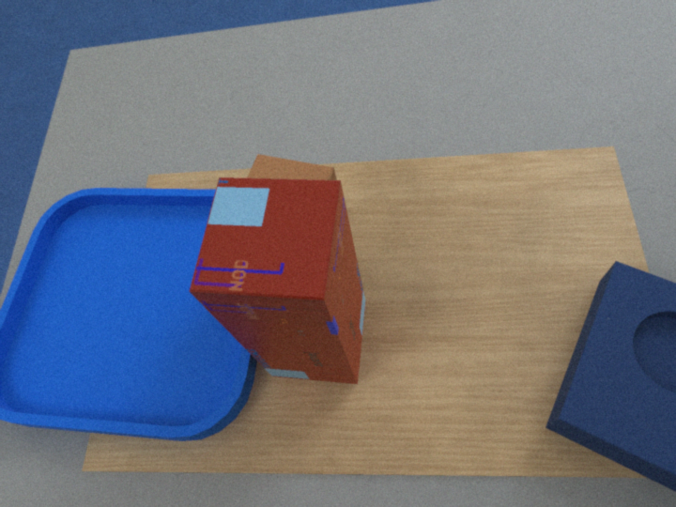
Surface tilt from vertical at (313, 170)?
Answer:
90 deg.
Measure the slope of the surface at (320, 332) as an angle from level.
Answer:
90 deg.
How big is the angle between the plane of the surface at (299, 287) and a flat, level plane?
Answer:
0 deg.
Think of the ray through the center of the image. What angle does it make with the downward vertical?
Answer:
28 deg.
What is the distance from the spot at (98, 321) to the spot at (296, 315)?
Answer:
21 cm.
